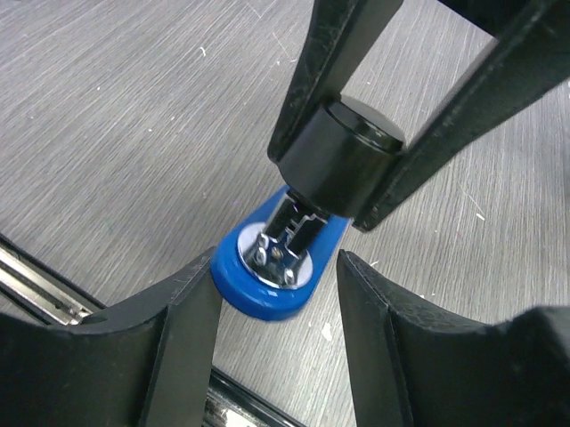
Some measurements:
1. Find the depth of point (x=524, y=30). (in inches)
2.6 inches
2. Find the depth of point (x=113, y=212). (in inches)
9.3 inches
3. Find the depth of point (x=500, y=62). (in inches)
2.8 inches
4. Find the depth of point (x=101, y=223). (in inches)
9.1 inches
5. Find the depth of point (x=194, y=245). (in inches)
9.5 inches
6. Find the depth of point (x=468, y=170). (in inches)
13.2 inches
